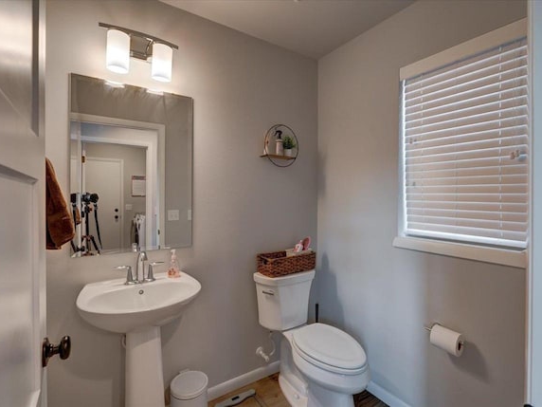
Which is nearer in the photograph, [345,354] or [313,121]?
[345,354]

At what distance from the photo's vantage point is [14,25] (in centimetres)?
44

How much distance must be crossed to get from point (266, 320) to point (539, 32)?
182 cm

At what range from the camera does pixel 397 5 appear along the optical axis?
1.64 metres

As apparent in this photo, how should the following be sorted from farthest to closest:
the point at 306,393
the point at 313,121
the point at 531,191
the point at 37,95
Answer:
the point at 313,121 → the point at 306,393 → the point at 37,95 → the point at 531,191

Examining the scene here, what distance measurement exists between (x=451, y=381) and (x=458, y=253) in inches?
27.0

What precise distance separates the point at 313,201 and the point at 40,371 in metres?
1.93

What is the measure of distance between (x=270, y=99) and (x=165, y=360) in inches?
75.0

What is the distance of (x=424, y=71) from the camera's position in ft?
5.16

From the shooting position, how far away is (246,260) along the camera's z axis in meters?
1.93

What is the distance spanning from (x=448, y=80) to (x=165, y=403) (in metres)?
2.42

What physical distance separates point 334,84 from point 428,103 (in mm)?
779

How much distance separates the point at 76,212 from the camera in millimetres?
1353

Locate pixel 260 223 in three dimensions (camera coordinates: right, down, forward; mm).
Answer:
(-84, 148, 1990)

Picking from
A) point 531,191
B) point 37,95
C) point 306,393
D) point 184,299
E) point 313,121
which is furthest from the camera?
point 313,121

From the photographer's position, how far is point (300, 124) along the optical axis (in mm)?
2207

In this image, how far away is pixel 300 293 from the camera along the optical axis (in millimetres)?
1878

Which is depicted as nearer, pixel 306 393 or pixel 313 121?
pixel 306 393

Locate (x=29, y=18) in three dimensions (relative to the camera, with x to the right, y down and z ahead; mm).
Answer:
(-505, -387, 545)

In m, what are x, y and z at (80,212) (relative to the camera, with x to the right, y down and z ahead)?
(-1.01, 0.05, 1.38)

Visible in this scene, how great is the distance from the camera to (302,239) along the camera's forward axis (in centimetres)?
220

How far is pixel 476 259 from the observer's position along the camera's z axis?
1362 mm

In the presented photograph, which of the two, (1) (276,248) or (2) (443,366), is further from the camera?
(1) (276,248)
